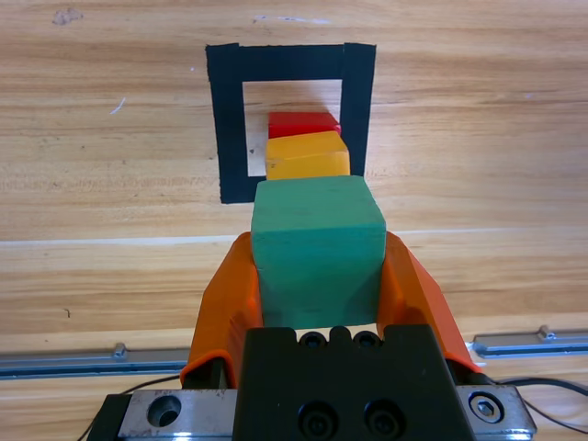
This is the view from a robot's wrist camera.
(1) Tell me which of the green cube at (317, 248) and the tape at (230, 129) is more distant from the lens.
1. the green cube
2. the tape
Solution: 2.
(2) What distance is the metal rail at (528, 344) from the camera at?
1. 1117 millimetres
2. 2058 millimetres
3. 329 millimetres
4. 606 millimetres
Solution: 3.
(3) Which lies at a shorter distance from the camera: the point at (286, 206) or the point at (498, 125)?
1. the point at (498, 125)
2. the point at (286, 206)
Solution: 2.
(4) Estimate the distance from the camera to the point at (54, 243).
1. 112 millimetres
2. 173 millimetres
3. 72 millimetres
4. 269 millimetres
Solution: 4.
